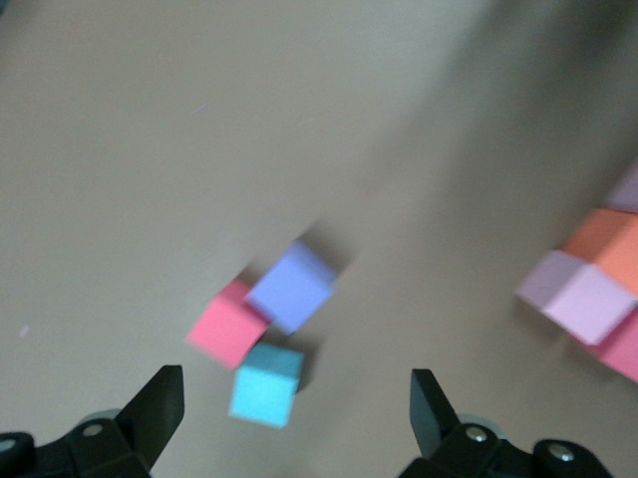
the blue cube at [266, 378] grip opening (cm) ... 6
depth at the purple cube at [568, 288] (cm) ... 36
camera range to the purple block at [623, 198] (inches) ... 15
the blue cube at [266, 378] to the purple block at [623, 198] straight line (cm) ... 41
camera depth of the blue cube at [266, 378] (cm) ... 40
